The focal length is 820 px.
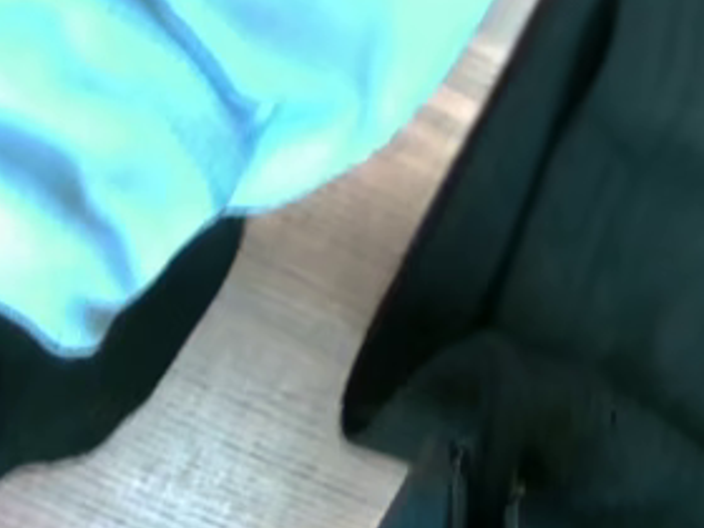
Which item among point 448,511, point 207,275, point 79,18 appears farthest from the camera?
point 207,275

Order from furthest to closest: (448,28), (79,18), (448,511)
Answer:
(448,28), (79,18), (448,511)

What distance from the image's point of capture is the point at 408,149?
0.558 feet

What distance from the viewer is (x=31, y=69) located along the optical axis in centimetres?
13.2

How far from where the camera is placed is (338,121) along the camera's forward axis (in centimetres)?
15.1

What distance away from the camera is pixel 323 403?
18.6cm

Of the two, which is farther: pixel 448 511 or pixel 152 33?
pixel 152 33

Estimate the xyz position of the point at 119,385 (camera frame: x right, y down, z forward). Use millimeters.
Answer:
(-46, 24, 180)

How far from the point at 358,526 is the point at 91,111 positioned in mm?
109

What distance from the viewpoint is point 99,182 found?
0.139 metres

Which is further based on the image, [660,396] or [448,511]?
[660,396]

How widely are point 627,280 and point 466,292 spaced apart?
0.115ft

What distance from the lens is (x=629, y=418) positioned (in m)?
0.178

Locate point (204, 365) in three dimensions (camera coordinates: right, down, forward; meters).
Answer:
(-0.030, 0.021, 0.185)

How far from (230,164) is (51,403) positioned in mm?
67

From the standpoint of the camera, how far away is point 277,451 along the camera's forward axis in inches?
7.44

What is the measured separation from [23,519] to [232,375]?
0.186 ft

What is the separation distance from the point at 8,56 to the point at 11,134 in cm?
1.2

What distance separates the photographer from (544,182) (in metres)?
0.170

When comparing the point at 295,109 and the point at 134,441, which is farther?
the point at 134,441

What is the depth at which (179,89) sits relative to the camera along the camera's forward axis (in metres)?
0.137

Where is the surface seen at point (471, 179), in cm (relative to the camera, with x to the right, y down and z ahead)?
(2.5, -1.8, 16.9)

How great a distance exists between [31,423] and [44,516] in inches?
1.17
